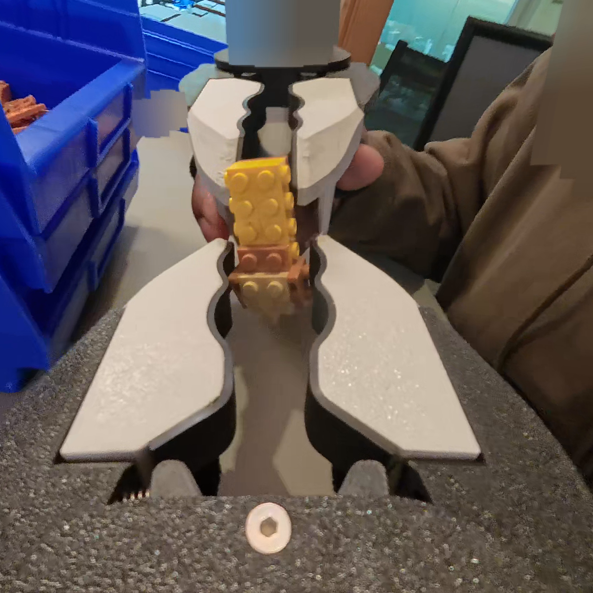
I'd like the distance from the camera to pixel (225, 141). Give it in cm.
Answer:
12.4
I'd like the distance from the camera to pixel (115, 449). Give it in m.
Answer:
0.063
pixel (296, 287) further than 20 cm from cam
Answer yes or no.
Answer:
no
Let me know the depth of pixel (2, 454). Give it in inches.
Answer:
2.4
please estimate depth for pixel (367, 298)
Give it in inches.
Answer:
3.9
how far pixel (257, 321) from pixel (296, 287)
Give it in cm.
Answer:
16.7
